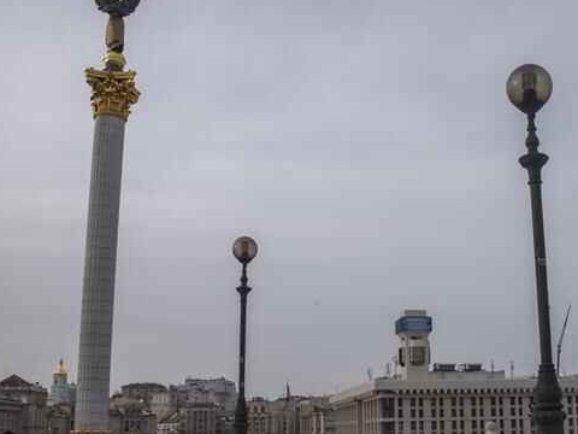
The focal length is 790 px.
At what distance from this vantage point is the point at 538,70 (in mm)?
9692

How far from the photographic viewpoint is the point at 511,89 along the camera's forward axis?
32.1 feet

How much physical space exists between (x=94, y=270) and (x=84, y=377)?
3696mm

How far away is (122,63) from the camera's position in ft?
100

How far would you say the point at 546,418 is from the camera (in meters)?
8.52

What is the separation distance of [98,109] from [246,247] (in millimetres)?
11666

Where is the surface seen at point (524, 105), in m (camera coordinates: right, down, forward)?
(2.96, -1.40, 9.73)

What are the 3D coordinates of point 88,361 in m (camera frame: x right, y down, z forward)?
(-6.89, 4.99, 27.83)

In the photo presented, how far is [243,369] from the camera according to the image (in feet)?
62.5

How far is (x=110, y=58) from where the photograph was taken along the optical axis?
3049cm

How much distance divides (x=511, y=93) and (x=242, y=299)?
37.1 ft

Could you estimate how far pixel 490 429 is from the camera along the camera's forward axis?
1744cm

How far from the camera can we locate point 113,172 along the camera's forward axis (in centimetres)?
2885

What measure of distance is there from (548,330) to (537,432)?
1180 mm

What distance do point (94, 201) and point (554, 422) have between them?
22.6m

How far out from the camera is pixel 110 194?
28.7m

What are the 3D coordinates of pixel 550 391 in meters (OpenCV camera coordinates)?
(2.97, 1.98, 8.67)
